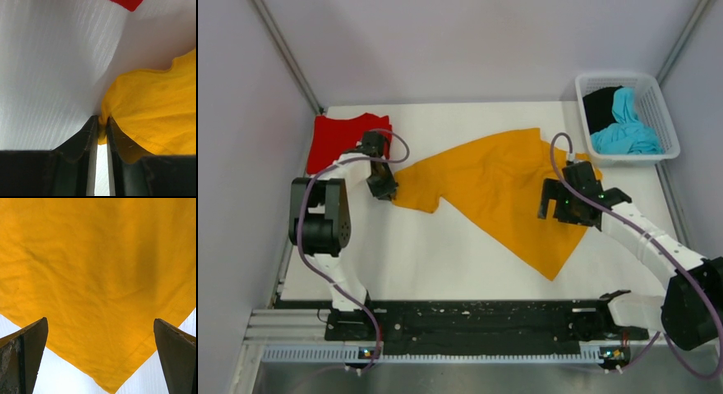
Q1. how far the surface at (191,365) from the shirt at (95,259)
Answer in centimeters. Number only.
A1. 15.4

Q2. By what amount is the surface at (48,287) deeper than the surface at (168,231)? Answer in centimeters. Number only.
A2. 5.2

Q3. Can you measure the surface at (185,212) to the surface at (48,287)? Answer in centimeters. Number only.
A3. 17.9

